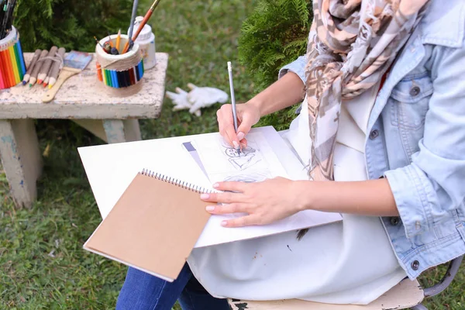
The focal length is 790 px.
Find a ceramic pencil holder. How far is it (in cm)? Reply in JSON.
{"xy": [119, 68], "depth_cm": 170.8}
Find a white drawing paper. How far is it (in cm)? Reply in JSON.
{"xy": [239, 161], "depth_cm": 137.9}
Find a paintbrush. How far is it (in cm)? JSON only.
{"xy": [68, 71], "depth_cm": 186.0}
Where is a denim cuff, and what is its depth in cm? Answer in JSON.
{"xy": [411, 198], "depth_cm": 119.2}
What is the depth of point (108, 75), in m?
1.726
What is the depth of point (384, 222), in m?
1.280
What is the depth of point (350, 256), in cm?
127.1
